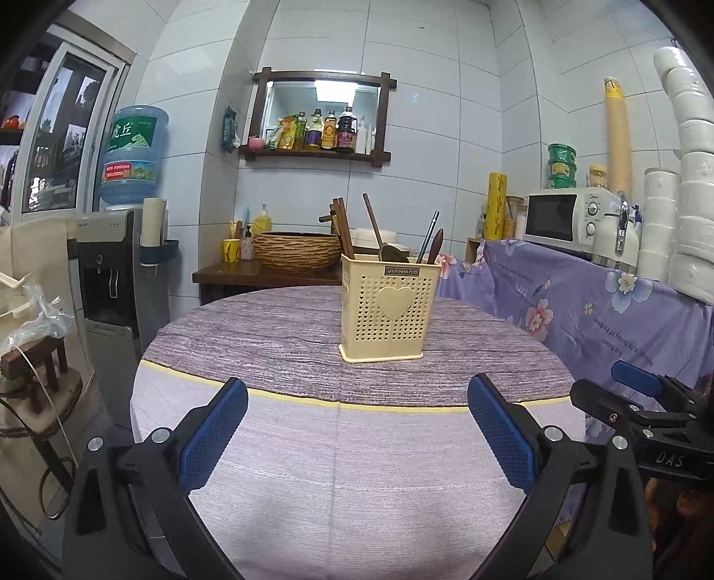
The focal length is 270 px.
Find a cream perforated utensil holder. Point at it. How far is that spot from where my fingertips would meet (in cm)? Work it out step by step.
Where the fingertips would meet: pixel (357, 370), depth ≈ 13.1 cm
Cream perforated utensil holder: pixel (388, 299), depth ≈ 38.5 cm
Forward = object depth - fingertip depth = 38.5 - 13.1 = 25.4 cm
Right of the fingertips ≈ 4.3 cm
Down from the fingertips ≈ -3.5 cm
Straight-line distance = sqrt(forward^2 + right^2 + down^2) = sqrt(25.4^2 + 4.3^2 + (-3.5)^2) = 26.0 cm
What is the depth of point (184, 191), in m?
0.870
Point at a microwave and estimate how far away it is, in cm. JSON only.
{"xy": [561, 218], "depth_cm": 81.2}
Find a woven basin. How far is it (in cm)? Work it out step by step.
Position in the image: (284, 250)
Edge pixels: (296, 271), (297, 232)
Span in the image = sqrt((297 - 296)^2 + (271 - 232)^2) = 39 px
True span ≈ 14.3 cm
Depth = focal length * true span / span in the image = 270 * 14.3 / 39 = 99.0 cm
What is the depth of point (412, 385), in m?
0.354
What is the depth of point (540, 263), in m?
0.838
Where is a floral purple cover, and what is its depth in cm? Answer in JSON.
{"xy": [579, 299], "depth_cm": 62.8}
